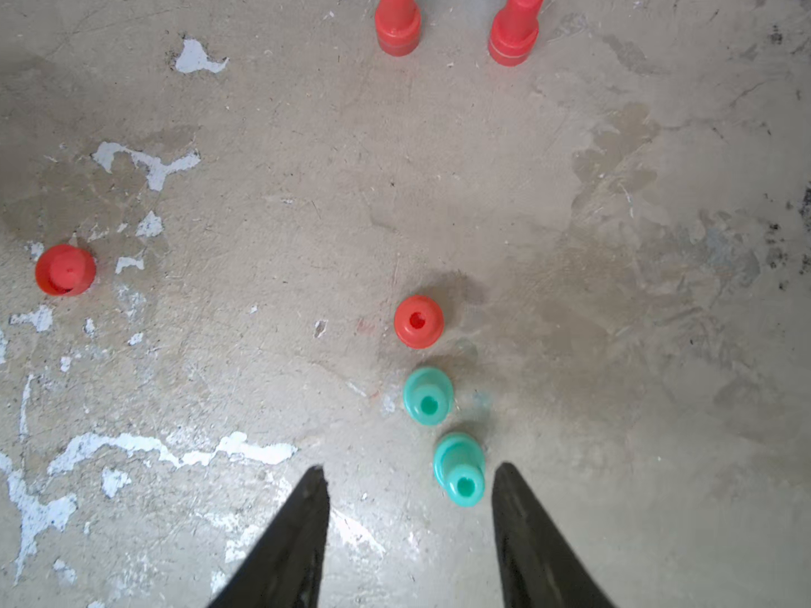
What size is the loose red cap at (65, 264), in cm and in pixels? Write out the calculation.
Actual span ≈ 2.6 cm
Opposite edges: (65, 244), (65, 295)
Span in pixels = 295 - 244 = 51 px
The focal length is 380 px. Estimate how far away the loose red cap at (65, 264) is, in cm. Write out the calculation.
Depth = focal length × actual span / span in pixels = 380 × 2.6 / 51 = 19.4 cm
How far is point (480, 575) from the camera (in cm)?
19.2
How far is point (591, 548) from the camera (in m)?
0.193
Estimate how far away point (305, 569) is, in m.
0.076
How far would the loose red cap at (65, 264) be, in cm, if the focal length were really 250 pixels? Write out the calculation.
Depth = focal length × actual span / span in pixels = 250 × 2.6 / 51 = 12.7 cm
